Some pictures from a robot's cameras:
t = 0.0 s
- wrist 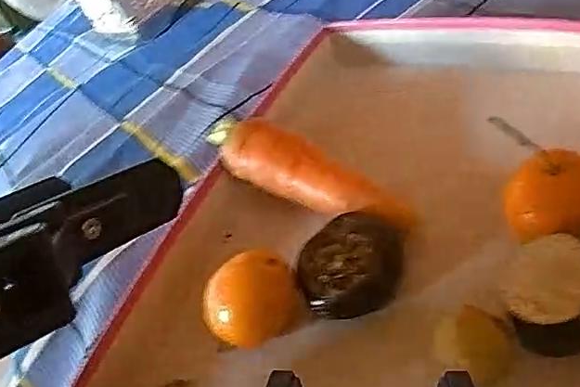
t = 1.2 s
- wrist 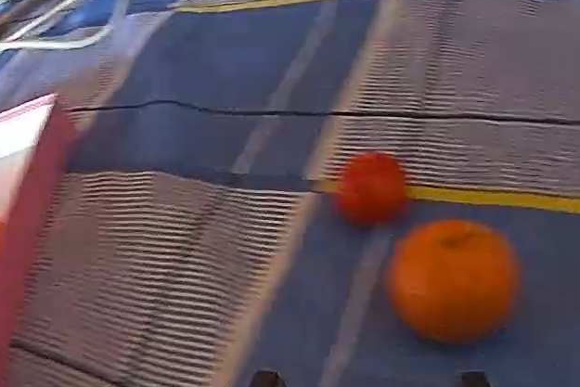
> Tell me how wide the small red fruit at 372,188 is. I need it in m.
Looks like 0.030 m.
